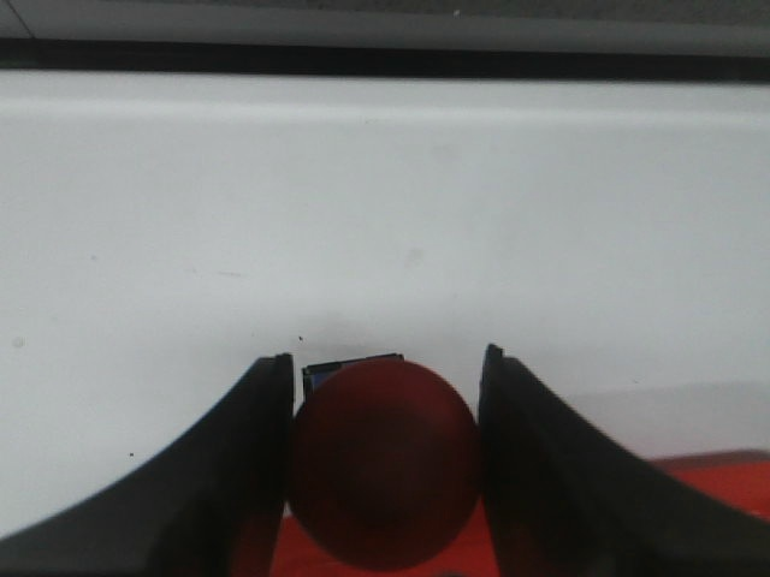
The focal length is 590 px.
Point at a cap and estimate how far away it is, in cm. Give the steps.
Position in the image: (385, 475)
Edge pixels: (290, 464), (479, 464)
Span in pixels = 479 - 290 = 189 px
Real span ≈ 3.5 cm
Distance = focal length * real span / span in pixels = 590 * 3.5 / 189 = 10.9 cm
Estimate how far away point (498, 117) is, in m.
0.29
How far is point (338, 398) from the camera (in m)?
0.11
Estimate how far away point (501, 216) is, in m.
0.28
